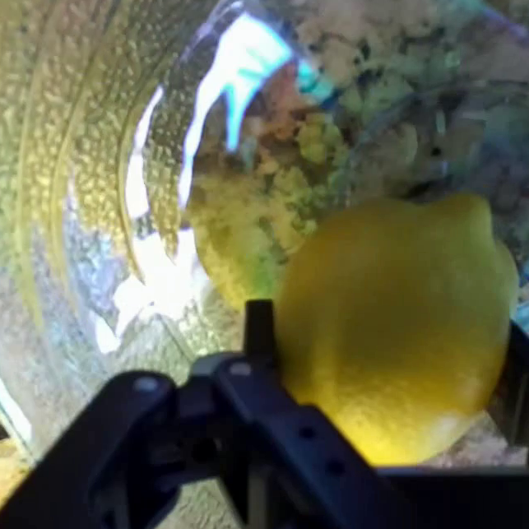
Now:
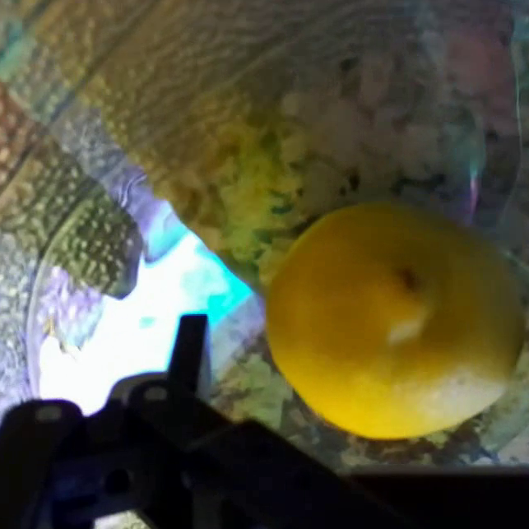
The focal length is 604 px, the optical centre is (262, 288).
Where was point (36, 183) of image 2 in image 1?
[104, 81]
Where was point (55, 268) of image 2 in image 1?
[133, 157]
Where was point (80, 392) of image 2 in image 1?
[172, 268]
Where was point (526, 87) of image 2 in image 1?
out of view
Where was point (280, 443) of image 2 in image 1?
on the gripper
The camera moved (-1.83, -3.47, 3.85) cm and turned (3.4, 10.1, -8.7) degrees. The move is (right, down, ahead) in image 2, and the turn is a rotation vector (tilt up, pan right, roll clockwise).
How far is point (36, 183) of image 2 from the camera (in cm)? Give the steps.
Match in image 1: (104, 81)
Lens distortion: small
Corrected for the turn = (104, 81) rotated by (-3.4, -10.1, 8.7) degrees = (21, 79)
Shift in y = 79 - 183 = -104 px
Pixels from centre = 79 - 288 = -209 px
Depth = (focal length * move down - pixels from centre * move ahead) / shift = (604 * (-3.47) - (-209) * 3.85) / (-104) = (-2095.88 - (-804.65)) / (-104) = -1291.23 / (-104) = 12.4 cm
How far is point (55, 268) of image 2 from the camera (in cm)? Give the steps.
Match in image 1: (133, 157)
Lens distortion: small
Corrected for the turn = (133, 157) rotated by (-3.4, -10.1, 8.7) degrees = (39, 161)
Shift in y = 161 - 268 = -107 px
Pixels from centre = 161 - 288 = -127 px
Depth = (focal length * move down - pixels from centre * move ahead) / shift = (604 * (-3.47) - (-127) * 3.85) / (-107) = (-2095.88 - (-488.95)) / (-107) = -1606.93 / (-107) = 15.0 cm
